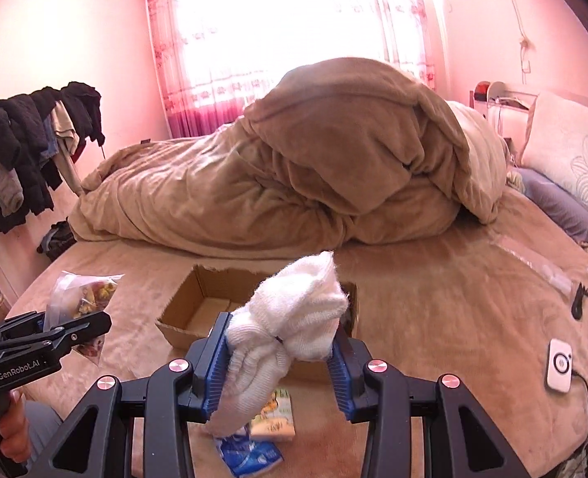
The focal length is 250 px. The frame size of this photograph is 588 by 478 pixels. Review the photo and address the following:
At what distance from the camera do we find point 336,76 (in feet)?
0.955

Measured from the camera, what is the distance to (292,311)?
0.095 meters

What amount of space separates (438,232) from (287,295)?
0.554 metres

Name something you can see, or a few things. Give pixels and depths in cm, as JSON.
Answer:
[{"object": "cardboard box", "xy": [199, 307], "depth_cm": 38.7}]

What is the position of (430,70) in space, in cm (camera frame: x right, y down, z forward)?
(148.1, -180.0, 197.9)

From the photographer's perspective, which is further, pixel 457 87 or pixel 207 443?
pixel 457 87

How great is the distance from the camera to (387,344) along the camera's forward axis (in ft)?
1.016

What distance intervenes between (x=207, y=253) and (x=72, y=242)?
1384 millimetres

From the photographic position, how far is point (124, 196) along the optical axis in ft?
1.946

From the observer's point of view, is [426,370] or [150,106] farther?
[150,106]

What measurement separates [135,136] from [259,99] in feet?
8.351

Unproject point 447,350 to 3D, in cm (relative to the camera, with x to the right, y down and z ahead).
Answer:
(21.8, 15.0, 28.2)

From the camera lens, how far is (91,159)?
152.6cm

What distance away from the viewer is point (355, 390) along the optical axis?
0.069 metres

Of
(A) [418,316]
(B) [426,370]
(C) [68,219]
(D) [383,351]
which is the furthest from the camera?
(C) [68,219]

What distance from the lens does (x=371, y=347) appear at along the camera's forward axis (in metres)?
0.309

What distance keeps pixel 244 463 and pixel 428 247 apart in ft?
1.699

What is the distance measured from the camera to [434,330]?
31.7 cm
